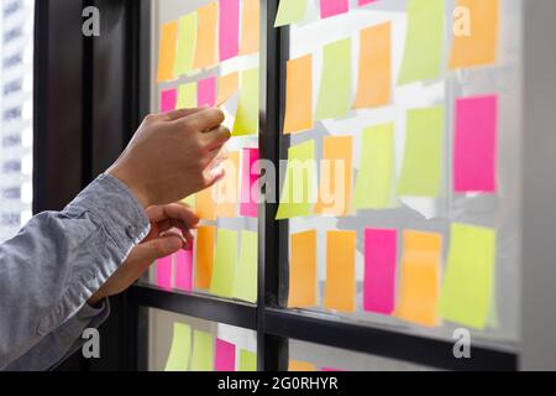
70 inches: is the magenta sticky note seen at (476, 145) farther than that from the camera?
no
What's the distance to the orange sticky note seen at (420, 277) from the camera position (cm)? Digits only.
82.4
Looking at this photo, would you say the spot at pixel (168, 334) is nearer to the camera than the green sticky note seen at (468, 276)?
no
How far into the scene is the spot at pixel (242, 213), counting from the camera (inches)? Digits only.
39.7
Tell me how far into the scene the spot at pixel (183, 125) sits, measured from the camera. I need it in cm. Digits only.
89.0
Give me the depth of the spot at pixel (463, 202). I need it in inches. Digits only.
31.4
